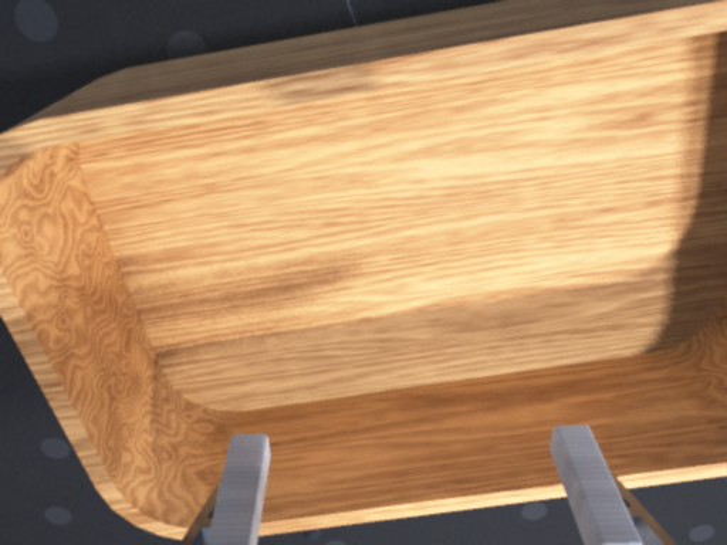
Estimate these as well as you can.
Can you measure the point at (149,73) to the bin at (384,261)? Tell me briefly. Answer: roughly 4.3 inches
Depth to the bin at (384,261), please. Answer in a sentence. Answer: The camera is 9.5 inches from the bin at (384,261).
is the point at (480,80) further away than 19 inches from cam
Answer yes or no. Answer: no
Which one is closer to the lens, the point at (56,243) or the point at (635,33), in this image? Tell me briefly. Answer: the point at (635,33)
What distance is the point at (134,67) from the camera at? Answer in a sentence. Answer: That's 8.0 inches.
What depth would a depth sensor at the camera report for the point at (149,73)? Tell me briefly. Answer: 7.3 inches or so.
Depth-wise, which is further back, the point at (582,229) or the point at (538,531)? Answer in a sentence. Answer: I'd go with the point at (538,531).
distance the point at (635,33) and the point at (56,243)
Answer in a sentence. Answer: It comes to 7.1 inches.
